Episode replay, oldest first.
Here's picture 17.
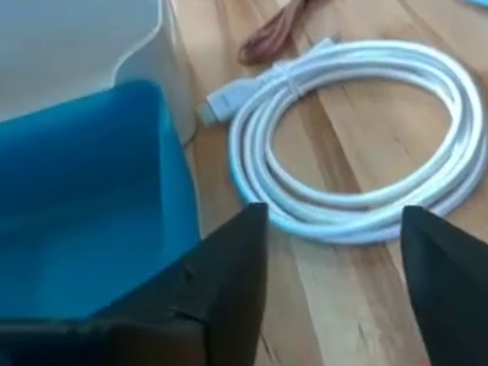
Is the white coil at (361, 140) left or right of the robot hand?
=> Right
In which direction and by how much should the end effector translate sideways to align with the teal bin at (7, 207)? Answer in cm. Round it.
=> Left: 18 cm
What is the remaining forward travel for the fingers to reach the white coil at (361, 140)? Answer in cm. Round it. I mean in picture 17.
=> 17 cm
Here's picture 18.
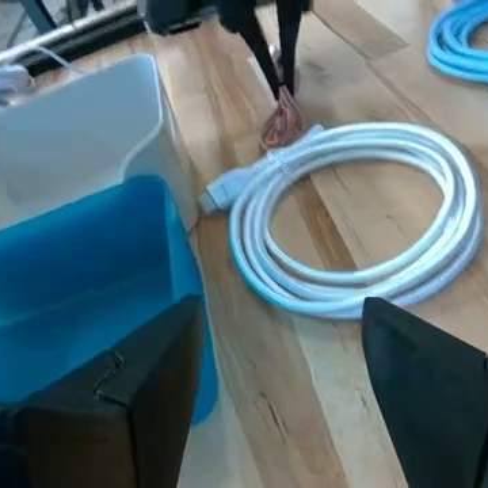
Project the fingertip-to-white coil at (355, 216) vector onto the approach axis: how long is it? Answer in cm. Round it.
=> 17 cm
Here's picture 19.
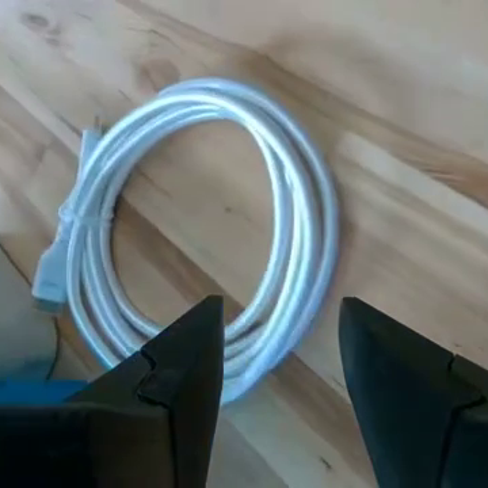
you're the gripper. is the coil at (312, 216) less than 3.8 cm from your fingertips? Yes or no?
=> No
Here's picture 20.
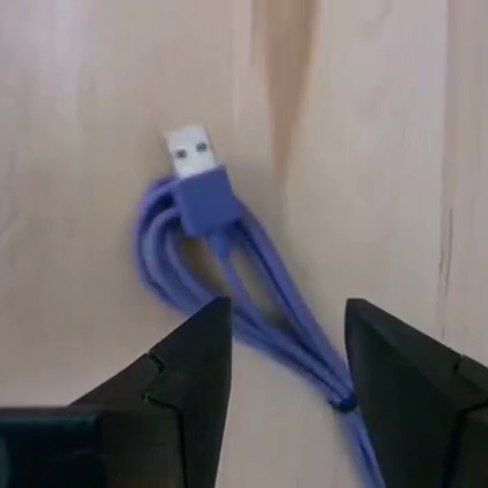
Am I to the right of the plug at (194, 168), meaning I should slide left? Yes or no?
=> Yes
